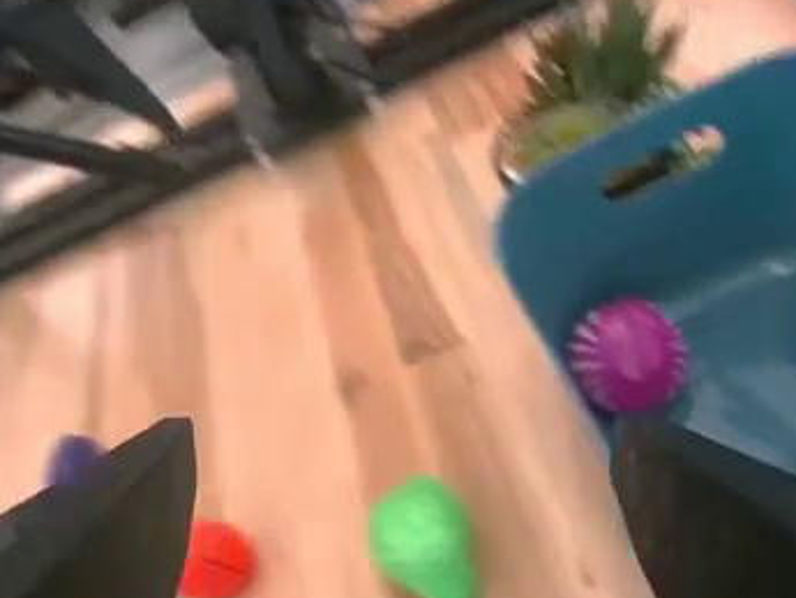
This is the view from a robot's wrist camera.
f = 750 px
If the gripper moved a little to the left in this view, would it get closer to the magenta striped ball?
no

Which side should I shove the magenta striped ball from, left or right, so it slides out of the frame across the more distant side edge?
right

